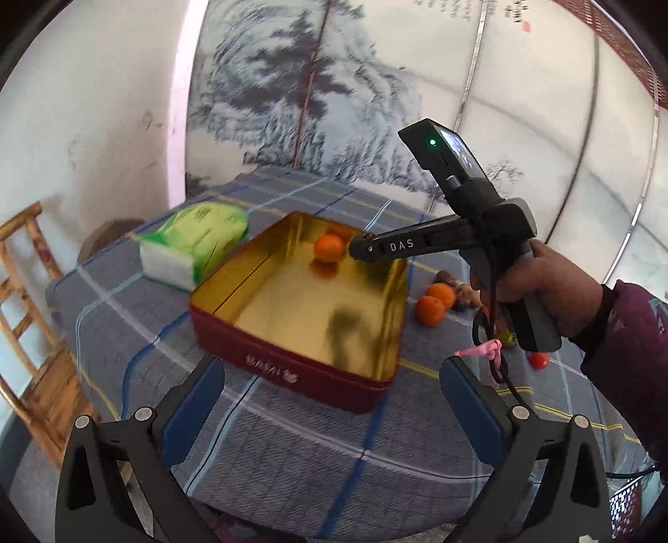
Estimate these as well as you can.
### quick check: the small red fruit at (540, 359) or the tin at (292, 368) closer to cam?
The tin.

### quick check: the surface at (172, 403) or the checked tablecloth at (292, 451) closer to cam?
The surface at (172, 403).

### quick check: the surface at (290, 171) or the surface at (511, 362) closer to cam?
The surface at (511, 362).

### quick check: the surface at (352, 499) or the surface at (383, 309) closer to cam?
The surface at (352, 499).

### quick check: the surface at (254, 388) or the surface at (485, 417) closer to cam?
The surface at (485, 417).

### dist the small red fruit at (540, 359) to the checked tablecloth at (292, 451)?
33.3 cm.

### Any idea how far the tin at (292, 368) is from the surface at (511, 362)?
26.8 cm.

